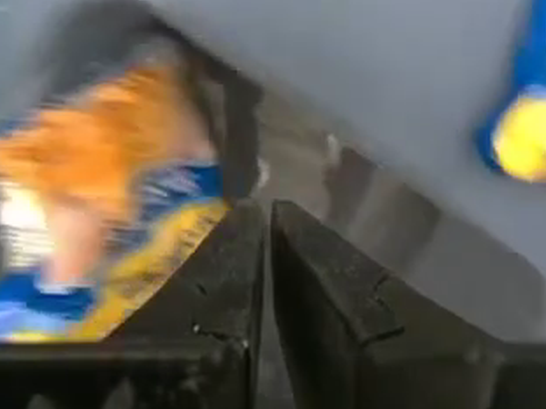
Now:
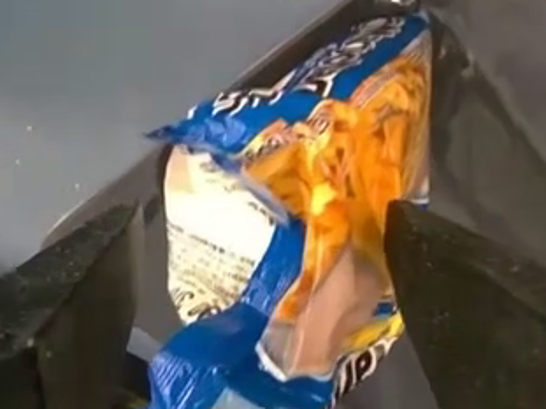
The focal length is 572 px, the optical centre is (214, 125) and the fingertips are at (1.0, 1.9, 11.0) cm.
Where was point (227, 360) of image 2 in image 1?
[25, 296]
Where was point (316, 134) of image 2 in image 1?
[31, 132]
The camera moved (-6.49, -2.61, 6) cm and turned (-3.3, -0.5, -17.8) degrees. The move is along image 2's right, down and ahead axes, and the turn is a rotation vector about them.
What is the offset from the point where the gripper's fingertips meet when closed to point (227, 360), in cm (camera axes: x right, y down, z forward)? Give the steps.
In image 1: (25, 296)
Lens distortion: small
Corrected for the turn = (25, 296) rotated by (3.3, 0.5, 17.8) degrees = (-5, 197)
Disparity in x = -5 − 227 = -232 px
Pixels from centre = -5 − 214 = -219 px
Depth = (focal length × move right − pixels from centre × move ahead) ÷ disparity = (572 × (-6.49) − (-219) × 6) ÷ (-232) = (-3712.28 − (-1314)) ÷ (-232) = -2398.28 ÷ (-232) = 10.3 cm
Right of the camera = (x − centre x) × depth ÷ focal length = (227 − 214) × 10.3 ÷ 572 = 0.2 cm
Down from the camera = (y − centre y) × depth ÷ focal length = (360 − 125) × 10.3 ÷ 572 = 4.2 cm
From the fingertips = (right, down, depth) − fingertips = (0.2, 4.2, 10.3) − (1.0, 1.9, 11.0) = (-0.8, 2.3, -0.7) cm
Between the fingers? no
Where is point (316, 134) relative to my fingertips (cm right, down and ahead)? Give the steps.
In image 1: (31, 132)
Lens distortion: small
Corrected for the turn = (31, 132) rotated by (3.3, 0.5, 17.8) degrees = (47, 44)
Disparity in x = 47 − 316 = -269 px
Pixels from centre = 47 − 214 = -167 px
Depth = (focal length × move right − pixels from centre × move ahead) ÷ disparity = (572 × (-6.49) − (-167) × 6) ÷ (-269) = (-3712.28 − (-1002)) ÷ (-269) = -2710.28 ÷ (-269) = 10.1 cm
Right of the camera = (x − centre x) × depth ÷ focal length = (316 − 214) × 10.1 ÷ 572 = 1.8 cm
Down from the camera = (y − centre y) × depth ÷ focal length = (134 − 125) × 10.1 ÷ 572 = 0.2 cm
From the fingertips = (right, down, depth) − fingertips = (1.8, 0.2, 10.1) − (1.0, 1.9, 11.0) = (0.8, -1.7, -0.9) cm
Between the fingers? no
